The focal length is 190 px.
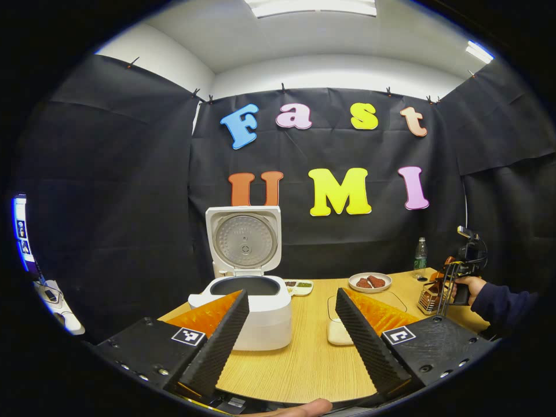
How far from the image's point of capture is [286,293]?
40.0 centimetres

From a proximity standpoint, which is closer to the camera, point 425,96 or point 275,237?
point 275,237

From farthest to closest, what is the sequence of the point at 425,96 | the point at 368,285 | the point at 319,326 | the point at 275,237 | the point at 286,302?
1. the point at 425,96
2. the point at 368,285
3. the point at 275,237
4. the point at 319,326
5. the point at 286,302

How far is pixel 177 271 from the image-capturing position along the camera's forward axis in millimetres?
855

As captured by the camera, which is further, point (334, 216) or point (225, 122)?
point (225, 122)

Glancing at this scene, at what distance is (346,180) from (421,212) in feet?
1.63

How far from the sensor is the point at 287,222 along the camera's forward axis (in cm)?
96.5

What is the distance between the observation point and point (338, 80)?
3.268 feet

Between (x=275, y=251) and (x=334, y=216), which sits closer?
(x=275, y=251)

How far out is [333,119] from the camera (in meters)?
0.96

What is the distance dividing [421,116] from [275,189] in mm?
1128

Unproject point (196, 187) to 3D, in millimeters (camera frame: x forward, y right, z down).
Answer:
(1009, -480, -137)

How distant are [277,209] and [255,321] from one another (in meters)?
0.34

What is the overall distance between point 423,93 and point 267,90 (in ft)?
3.96

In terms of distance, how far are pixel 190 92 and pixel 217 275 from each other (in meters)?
1.27

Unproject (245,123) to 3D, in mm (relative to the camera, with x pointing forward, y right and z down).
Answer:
(1038, -217, -600)

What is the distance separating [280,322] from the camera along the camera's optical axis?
0.29 meters

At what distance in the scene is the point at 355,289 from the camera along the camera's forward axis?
2.021 ft

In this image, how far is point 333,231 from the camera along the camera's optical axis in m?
0.92

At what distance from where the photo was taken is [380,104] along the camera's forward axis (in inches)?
35.63

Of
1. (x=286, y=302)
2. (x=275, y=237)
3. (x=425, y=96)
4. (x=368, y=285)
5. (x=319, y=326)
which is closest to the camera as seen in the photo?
(x=286, y=302)

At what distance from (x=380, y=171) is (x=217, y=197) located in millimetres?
928

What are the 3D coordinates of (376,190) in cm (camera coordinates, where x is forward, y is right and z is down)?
(88.7, 52.2, -11.1)
